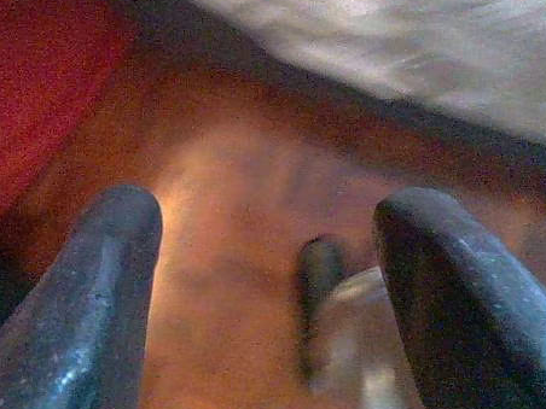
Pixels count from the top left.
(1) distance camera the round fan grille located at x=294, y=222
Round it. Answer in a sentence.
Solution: This photo doesn't show any round fan grille.
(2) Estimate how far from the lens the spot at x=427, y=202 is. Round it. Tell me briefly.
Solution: Close to 9 centimetres.
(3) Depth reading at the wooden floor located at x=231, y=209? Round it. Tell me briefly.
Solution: Roughly 69 centimetres.
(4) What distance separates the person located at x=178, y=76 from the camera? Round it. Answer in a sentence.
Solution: I don't see any person in this image.
